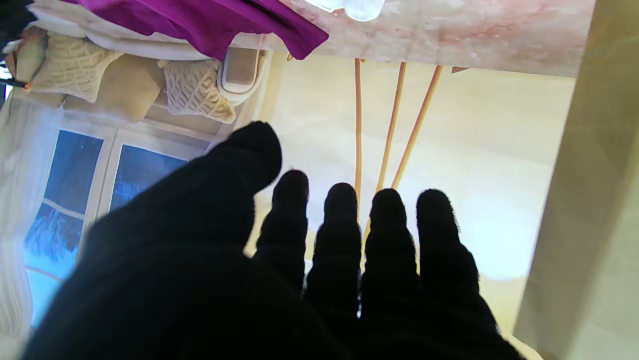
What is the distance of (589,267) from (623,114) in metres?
0.075

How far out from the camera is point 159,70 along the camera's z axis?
759 mm

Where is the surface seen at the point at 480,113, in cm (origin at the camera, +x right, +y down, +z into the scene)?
(26.7, -10.6, 45.9)

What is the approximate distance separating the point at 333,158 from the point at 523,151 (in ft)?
1.123

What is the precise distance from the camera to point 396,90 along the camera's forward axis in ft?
1.723

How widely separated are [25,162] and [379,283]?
1.136 meters

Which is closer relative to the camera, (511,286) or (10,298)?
(511,286)

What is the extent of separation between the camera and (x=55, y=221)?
76.9 centimetres

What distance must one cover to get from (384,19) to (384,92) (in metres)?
0.267

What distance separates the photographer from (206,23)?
0.366m

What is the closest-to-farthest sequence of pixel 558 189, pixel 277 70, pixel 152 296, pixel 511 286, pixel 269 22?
1. pixel 152 296
2. pixel 558 189
3. pixel 269 22
4. pixel 511 286
5. pixel 277 70

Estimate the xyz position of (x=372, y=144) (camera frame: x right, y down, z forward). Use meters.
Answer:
(0.104, -0.065, 0.562)

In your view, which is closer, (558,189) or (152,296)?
(152,296)

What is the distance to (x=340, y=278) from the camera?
10.1 cm

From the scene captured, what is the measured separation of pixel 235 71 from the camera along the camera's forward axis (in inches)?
26.88

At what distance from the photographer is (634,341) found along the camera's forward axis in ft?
0.388

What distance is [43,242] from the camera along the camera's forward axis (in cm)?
77.7

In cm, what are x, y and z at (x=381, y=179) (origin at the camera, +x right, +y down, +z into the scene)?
(12.1, 0.6, 55.9)

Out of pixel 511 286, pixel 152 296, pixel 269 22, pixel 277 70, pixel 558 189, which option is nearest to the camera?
pixel 152 296

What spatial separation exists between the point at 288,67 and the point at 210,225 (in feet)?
2.068

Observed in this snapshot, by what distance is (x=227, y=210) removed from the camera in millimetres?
73

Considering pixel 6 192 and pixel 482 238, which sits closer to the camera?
pixel 482 238

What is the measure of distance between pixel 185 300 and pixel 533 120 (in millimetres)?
524
